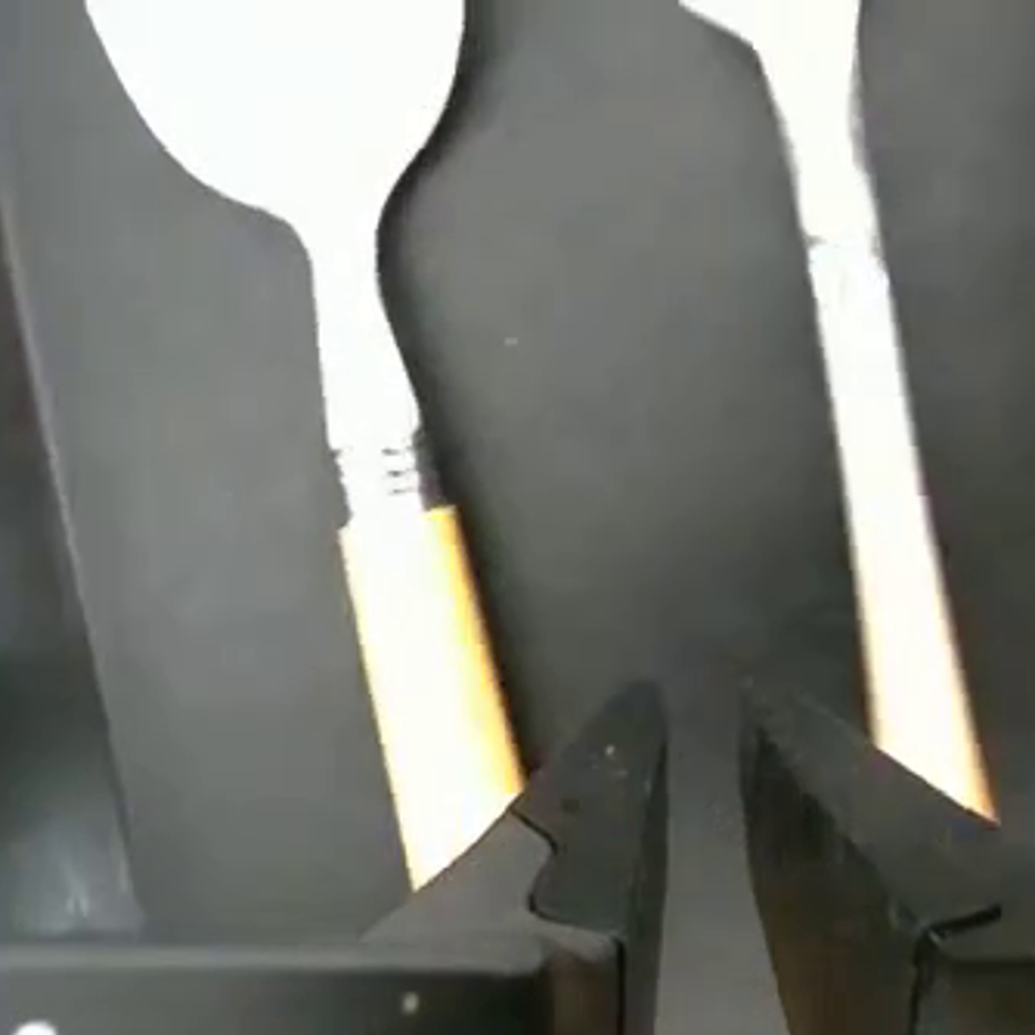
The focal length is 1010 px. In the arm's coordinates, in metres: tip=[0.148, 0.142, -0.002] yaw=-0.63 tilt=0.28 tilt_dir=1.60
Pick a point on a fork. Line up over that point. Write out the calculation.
Fork: pixel (819, 252)
Where the gripper would land: (717, 702)
Offset right in the image: about 0.011 m
Offset up in the image: about 0.054 m
Image right, in the arm's axes = (cos(yaw), sin(yaw)) = (cos(-0.63), sin(-0.63)) = (0.808, -0.589)
Image up, in the arm's axes = (-sin(yaw), cos(yaw)) = (0.589, 0.808)
Move = offset right * image right + offset up * image up = 0.011 * (0.808, -0.589) + 0.054 * (0.589, 0.808) = (0.041, 0.037) m
Target = tip + move = (0.148, 0.142) + (0.041, 0.037) = (0.189, 0.179) m
Length of the move = sqrt(0.041^2 + 0.037^2) = 0.055 m
Lined up before the move (within 0.02 m)? 0.055 >= 0.02, so no
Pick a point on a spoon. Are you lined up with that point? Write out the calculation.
Spoon: pixel (283, 113)
Where the gripper would land: (717, 702)
Offset right in the image: about -0.053 m
Offset up in the image: about 0.073 m
Image right, in the arm's axes = (cos(yaw), sin(yaw)) = (cos(-0.63), sin(-0.63)) = (0.808, -0.589)
Image up, in the arm's axes = (-sin(yaw), cos(yaw)) = (0.589, 0.808)
Move = offset right * image right + offset up * image up = -0.053 * (0.808, -0.589) + 0.073 * (0.589, 0.808) = (0.000, 0.090) m
Target = tip + move = (0.148, 0.142) + (0.000, 0.090) = (0.148, 0.232) m
Length of the move = sqrt(0.000^2 + 0.090^2) = 0.090 m
Lined up (within 0.02 m)? 0.090 >= 0.02, so no
